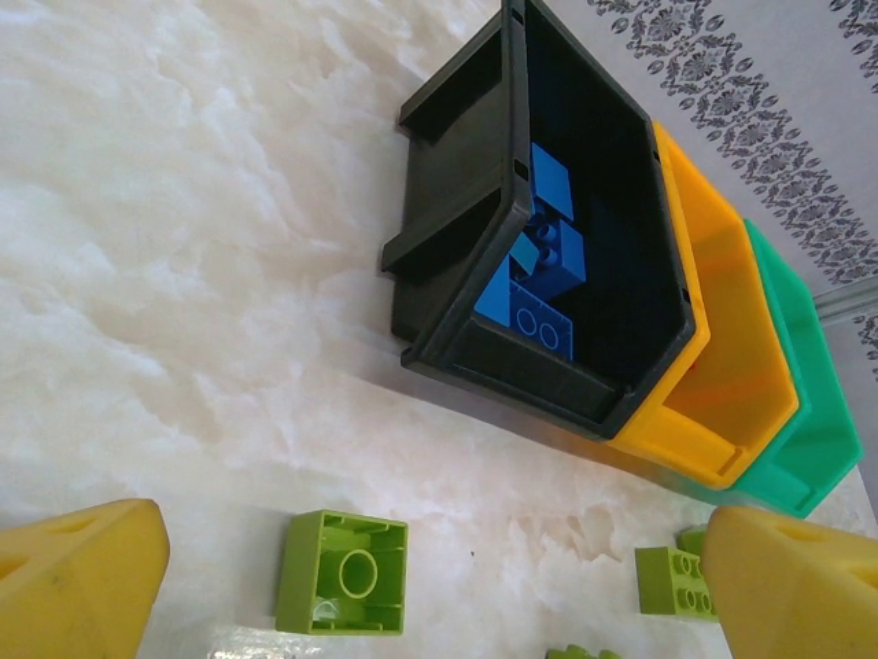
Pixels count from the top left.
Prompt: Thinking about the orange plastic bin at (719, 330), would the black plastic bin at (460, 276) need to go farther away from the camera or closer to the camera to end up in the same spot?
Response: farther

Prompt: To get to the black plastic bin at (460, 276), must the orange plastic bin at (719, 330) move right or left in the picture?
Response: left

